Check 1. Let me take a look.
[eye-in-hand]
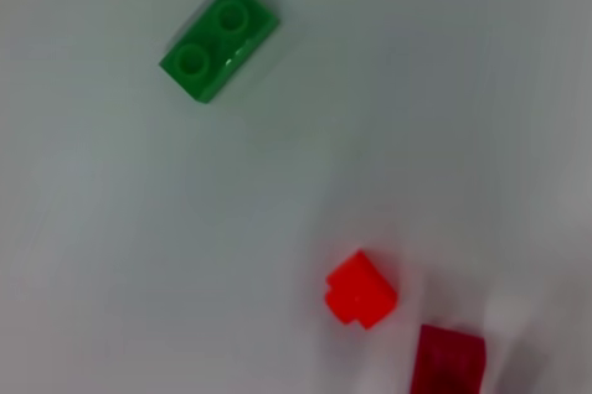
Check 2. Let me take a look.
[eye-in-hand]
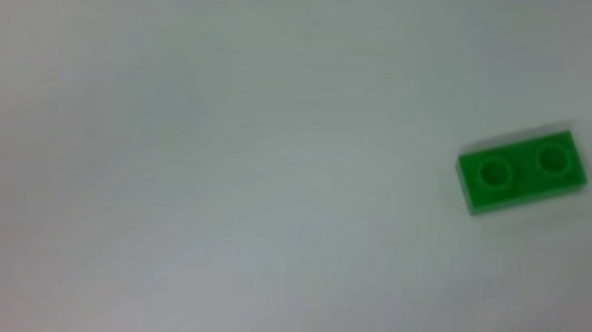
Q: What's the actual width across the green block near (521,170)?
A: About 0.7 in.
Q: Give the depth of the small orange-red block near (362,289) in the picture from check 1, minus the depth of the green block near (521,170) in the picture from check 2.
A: -1.4 in.
